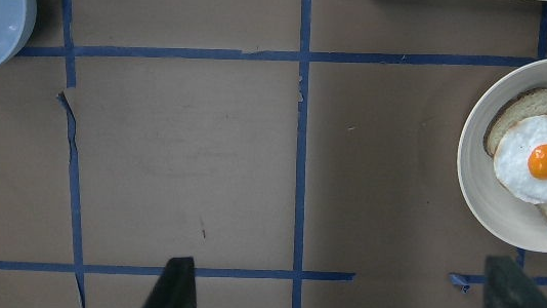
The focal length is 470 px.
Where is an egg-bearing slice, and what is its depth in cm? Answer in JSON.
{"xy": [540, 157], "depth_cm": 46.4}
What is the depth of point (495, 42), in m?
0.48
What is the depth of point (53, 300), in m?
0.53
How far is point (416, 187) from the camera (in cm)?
50.3
